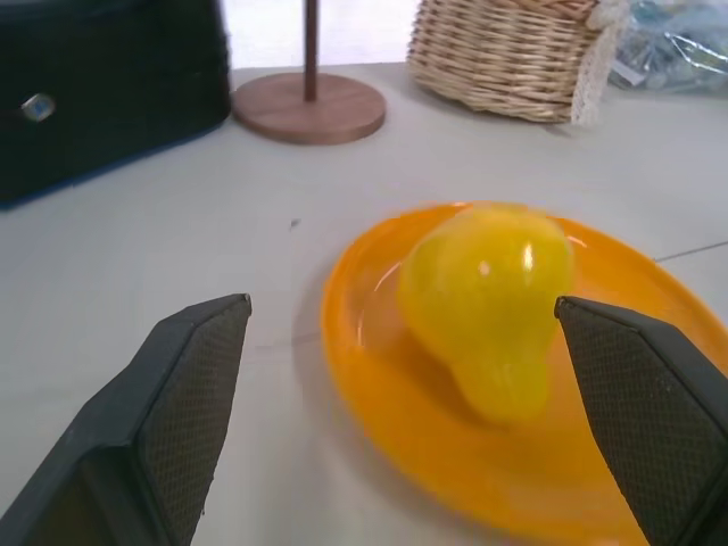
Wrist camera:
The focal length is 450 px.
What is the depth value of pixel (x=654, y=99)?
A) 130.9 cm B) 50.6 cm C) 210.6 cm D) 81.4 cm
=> B
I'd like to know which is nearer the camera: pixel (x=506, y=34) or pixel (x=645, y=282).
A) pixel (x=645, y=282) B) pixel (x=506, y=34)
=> A
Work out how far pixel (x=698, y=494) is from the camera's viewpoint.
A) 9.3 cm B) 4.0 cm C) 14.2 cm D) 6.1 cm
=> D
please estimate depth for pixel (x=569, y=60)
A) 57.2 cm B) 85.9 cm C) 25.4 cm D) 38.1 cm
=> D
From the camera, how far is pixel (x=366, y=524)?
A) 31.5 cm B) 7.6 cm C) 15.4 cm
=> C
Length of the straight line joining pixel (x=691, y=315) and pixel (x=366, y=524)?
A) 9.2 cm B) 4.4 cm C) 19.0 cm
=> C
